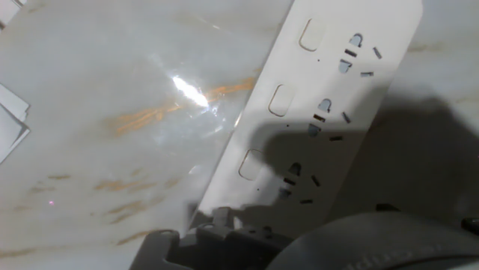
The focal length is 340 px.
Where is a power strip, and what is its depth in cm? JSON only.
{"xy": [345, 37], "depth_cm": 19.9}
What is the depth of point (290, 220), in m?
0.204
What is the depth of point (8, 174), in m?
0.220
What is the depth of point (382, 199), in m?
0.236
